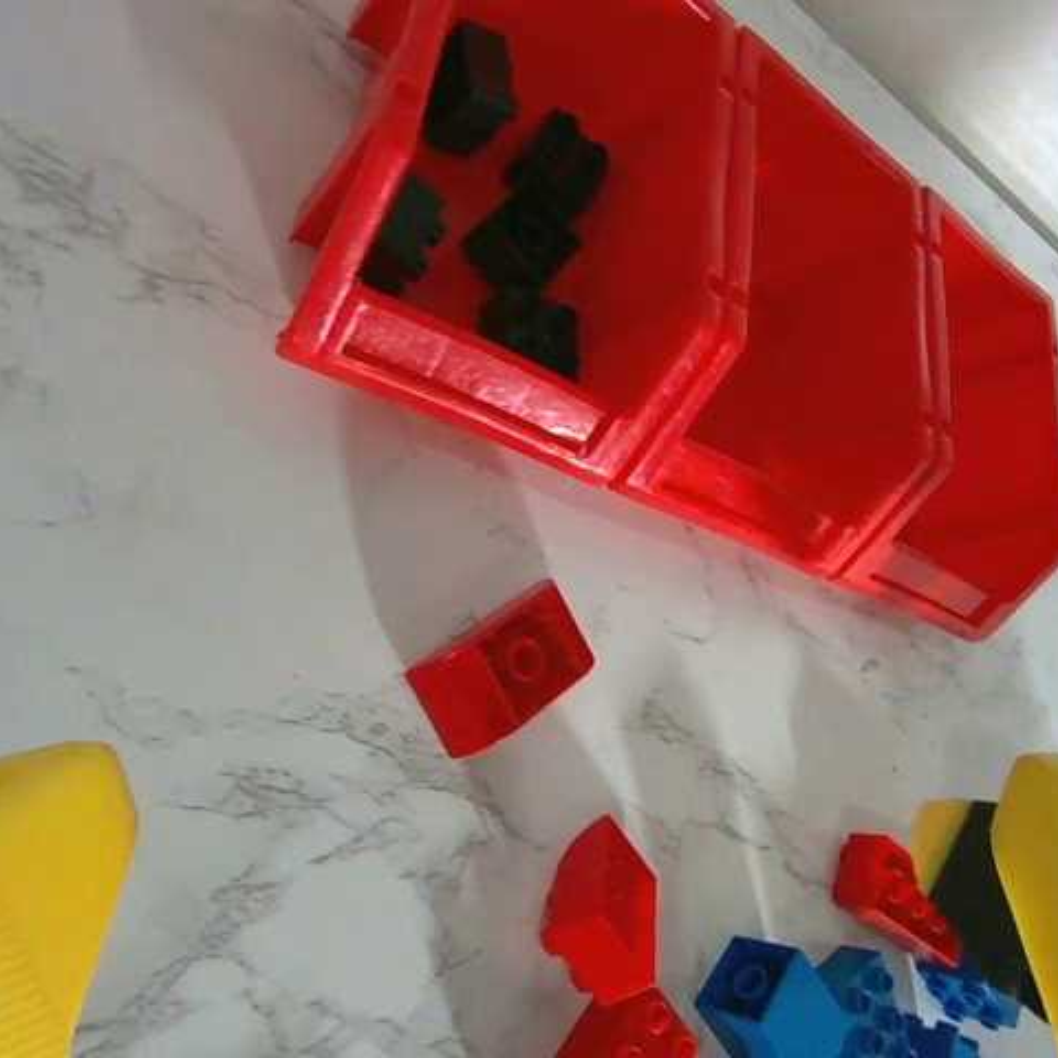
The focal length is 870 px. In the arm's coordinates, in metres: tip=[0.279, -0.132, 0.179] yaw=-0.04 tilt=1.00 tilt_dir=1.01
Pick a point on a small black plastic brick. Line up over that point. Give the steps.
Small black plastic brick: at (472, 104)
Going straight down, the gripper lands at: (165, 786)
Gap right in the image ≈ 0.061 m
Gap up in the image ≈ 0.229 m
Image right, in the arm's axes = (cos(yaw), sin(yaw)) = (cos(-0.04), sin(-0.04)) = (0.999, -0.040)
Image up, in the arm's axes = (-sin(yaw), cos(yaw)) = (0.040, 0.999)
Move = gap right · image right + gap up · image up = 0.061 · (0.999, -0.040) + 0.229 · (0.040, 0.999) = (0.070, 0.226) m
Goal = tip + move = (0.279, -0.132) + (0.070, 0.226) = (0.349, 0.094) m
Distance to move = √(0.070² + 0.226²) = 0.237 m
Lined up before the move (within 0.02 m)? 0.237 ≥ 0.02, so no
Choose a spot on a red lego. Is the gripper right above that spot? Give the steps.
Red lego: at (598, 920)
Going straight down, the gripper lands at: (165, 786)
Gap right in the image ≈ 0.120 m
Gap up in the image ≈ -0.036 m
Image right, in the arm's axes = (cos(yaw), sin(yaw)) = (cos(-0.04), sin(-0.04)) = (0.999, -0.040)
Image up, in the arm's axes = (-sin(yaw), cos(yaw)) = (0.040, 0.999)
Move = gap right · image right + gap up · image up = 0.120 · (0.999, -0.040) + (-0.036) · (0.040, 0.999) = (0.118, -0.041) m
Goal = tip + move = (0.279, -0.132) + (0.118, -0.041) = (0.397, -0.173) m
Distance to move = √(0.118² + (-0.041)²) = 0.125 m
Lined up (within 0.02 m)? 0.125 ≥ 0.02, so no
